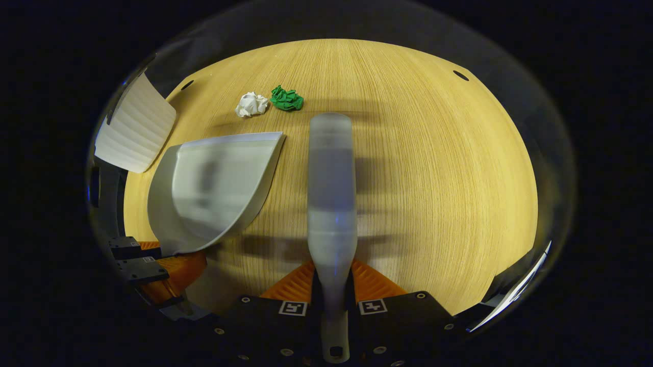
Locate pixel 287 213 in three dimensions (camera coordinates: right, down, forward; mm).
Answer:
(-38, 28, 152)

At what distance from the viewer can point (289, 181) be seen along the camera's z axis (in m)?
0.161

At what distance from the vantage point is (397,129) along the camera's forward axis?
0.161 meters

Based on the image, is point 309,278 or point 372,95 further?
point 372,95

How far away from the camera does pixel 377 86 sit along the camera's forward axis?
0.178 meters

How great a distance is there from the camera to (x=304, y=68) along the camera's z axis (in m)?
0.204

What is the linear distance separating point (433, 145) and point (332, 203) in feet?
0.478

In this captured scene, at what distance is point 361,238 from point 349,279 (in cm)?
4.7

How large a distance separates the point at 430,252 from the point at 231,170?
24.0cm

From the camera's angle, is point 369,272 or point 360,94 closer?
point 369,272

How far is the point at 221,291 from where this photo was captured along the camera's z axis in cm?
13.5

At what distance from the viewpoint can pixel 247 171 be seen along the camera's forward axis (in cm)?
16.3

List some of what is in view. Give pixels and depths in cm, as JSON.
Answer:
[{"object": "dustpan", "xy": [219, 188], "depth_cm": 16.2}, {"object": "white ball", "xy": [251, 104], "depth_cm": 16.6}, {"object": "small grey broom", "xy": [331, 183], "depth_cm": 10.8}]

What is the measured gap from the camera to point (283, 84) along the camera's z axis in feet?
0.647

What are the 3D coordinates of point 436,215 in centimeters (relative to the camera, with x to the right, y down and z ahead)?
(11.2, 3.2, 13.8)

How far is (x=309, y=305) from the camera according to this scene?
0.226 feet

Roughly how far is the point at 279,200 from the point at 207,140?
163 mm

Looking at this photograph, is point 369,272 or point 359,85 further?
point 359,85
